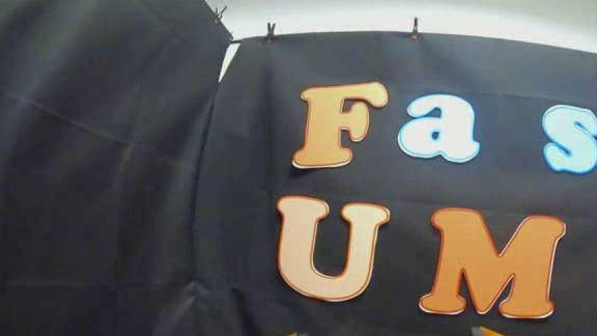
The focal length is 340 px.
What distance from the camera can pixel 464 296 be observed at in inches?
26.91

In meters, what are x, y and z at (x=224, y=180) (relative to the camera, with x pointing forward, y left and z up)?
(1.077, 0.247, -0.045)

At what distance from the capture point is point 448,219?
748mm

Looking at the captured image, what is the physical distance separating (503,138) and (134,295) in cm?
106.4

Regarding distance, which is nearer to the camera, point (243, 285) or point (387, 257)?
point (387, 257)

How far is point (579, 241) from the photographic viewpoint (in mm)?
567

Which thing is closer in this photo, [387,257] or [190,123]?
[387,257]

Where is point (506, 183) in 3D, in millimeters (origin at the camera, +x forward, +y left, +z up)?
(709, -515, -38)

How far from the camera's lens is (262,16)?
2301mm

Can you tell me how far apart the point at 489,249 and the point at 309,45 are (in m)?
0.93

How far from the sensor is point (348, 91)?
3.179 feet

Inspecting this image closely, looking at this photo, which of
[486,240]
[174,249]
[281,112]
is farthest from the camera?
[281,112]

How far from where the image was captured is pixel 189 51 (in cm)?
104.6

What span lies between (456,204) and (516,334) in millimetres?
422

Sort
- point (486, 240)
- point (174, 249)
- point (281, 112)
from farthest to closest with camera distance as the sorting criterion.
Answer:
point (281, 112) → point (174, 249) → point (486, 240)

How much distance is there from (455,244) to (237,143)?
0.77 metres

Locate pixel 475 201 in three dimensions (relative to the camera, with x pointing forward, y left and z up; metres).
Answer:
(0.737, -0.438, -0.094)

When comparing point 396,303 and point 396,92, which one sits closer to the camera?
point 396,303

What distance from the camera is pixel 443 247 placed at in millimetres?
738

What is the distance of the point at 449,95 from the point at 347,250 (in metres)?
0.56

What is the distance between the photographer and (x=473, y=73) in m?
0.84

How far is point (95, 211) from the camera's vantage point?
2.183 ft

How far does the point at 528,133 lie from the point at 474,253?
39.5cm
